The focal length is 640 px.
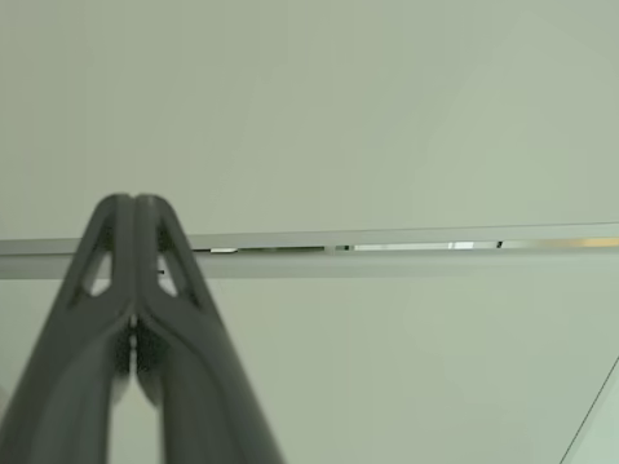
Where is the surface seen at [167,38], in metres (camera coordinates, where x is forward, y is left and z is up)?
(0.705, 0.156, 0.223)

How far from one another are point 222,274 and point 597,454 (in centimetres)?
83.5

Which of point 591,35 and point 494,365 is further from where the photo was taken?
point 494,365

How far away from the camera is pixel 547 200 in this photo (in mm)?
961

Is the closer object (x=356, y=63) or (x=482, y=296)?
(x=356, y=63)

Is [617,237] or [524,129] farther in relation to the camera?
[617,237]

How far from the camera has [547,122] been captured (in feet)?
2.87

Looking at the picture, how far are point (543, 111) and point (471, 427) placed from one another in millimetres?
628

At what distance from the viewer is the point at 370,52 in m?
0.77

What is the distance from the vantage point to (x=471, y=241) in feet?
3.25

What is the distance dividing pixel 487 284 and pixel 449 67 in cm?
37.4

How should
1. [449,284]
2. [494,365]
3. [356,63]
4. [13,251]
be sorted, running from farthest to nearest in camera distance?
[494,365] → [449,284] → [13,251] → [356,63]

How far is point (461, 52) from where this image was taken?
2.598 ft

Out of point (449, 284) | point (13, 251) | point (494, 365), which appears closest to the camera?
point (13, 251)

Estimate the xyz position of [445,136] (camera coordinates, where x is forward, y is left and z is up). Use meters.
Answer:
(0.865, -0.163, 0.121)

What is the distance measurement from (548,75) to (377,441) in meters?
0.72

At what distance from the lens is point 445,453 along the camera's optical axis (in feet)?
4.28

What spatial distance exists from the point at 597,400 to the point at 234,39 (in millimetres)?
918

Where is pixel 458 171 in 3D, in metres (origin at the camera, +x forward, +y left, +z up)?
(0.904, -0.184, 0.081)

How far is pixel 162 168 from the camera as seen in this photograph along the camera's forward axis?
2.678 ft

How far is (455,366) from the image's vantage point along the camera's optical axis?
115.2 cm

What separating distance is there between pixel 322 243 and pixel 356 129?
187 millimetres

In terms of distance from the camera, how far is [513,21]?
77.8 centimetres
